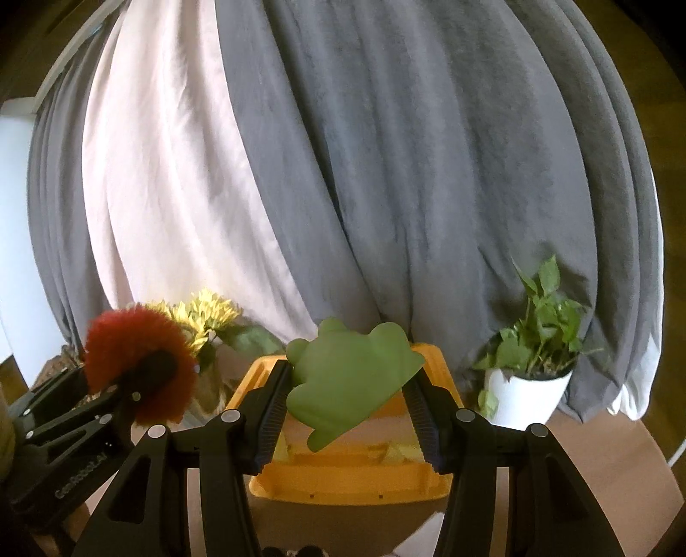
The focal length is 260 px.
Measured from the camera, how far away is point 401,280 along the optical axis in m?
0.413

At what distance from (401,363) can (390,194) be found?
0.330 metres

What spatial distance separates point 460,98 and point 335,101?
7.72 inches

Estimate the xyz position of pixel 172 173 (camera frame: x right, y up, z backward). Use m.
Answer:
(-0.313, 0.218, -0.359)

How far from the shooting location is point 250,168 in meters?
0.417

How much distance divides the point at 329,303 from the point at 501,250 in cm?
29.9

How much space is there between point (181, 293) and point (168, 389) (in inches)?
15.60

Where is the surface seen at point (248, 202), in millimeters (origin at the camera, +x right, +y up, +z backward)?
(-178, 167, -432)

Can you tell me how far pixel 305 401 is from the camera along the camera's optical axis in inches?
3.28

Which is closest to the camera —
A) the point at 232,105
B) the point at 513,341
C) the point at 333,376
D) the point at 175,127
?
the point at 333,376

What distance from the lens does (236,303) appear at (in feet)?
1.427

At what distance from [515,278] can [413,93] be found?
12.62 inches

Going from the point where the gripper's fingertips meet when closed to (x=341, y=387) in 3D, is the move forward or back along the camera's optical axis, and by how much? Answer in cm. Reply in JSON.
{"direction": "back", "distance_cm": 4.5}

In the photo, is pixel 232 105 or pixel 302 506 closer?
pixel 302 506

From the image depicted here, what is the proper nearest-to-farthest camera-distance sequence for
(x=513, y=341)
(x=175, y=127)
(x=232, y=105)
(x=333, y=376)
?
(x=333, y=376) < (x=513, y=341) < (x=175, y=127) < (x=232, y=105)

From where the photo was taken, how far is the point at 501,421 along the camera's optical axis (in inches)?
11.73

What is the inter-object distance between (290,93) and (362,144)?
0.128m

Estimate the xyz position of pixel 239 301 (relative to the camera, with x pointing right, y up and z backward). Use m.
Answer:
(-0.189, -0.011, -0.432)

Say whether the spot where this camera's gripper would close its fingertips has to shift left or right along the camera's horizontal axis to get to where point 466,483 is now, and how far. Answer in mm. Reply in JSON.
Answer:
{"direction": "right", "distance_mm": 26}

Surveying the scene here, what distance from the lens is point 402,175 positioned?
36.8 centimetres

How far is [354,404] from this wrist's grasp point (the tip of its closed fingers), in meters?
0.048

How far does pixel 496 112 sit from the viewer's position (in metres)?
0.268

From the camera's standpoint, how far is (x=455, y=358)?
41.7 cm

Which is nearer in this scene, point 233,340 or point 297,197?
point 297,197

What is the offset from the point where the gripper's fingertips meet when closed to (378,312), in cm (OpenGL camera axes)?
(5.1, 0.7, -31.1)

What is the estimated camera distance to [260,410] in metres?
0.073

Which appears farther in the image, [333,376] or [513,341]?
[513,341]
